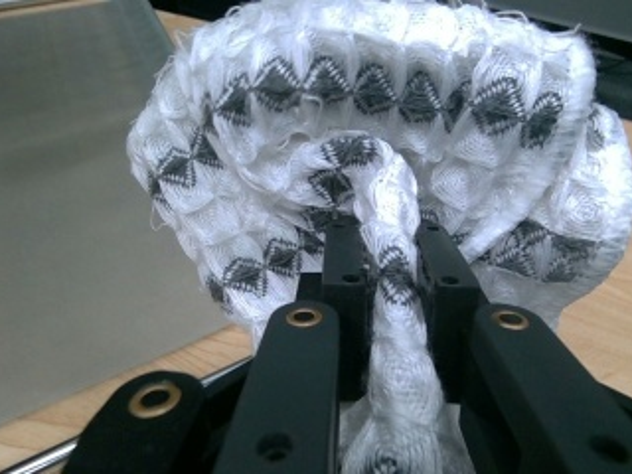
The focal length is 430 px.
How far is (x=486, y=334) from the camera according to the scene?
67 mm

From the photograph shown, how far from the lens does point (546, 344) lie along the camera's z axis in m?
0.064

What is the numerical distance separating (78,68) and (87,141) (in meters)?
0.106

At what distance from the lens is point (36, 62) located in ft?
1.274

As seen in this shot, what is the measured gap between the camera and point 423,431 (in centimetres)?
7.4

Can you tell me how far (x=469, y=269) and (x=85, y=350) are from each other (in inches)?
8.07

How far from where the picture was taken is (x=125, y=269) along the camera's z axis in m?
0.249

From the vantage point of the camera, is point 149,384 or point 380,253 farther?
point 380,253

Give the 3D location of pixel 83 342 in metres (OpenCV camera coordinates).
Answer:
(-0.116, 0.053, 0.222)

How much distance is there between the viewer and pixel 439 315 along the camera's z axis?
77 mm

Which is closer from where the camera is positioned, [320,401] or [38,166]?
[320,401]

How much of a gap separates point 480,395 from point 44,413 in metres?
0.207

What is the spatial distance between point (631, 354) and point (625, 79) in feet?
5.678

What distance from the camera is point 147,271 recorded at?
0.812 feet

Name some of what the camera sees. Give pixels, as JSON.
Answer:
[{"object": "bunched white cloth", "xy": [384, 127]}]

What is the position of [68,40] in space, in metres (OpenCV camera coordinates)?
(-0.230, -0.183, 0.414)

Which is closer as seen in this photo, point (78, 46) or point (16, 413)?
point (16, 413)

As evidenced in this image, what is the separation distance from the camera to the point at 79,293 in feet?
0.787
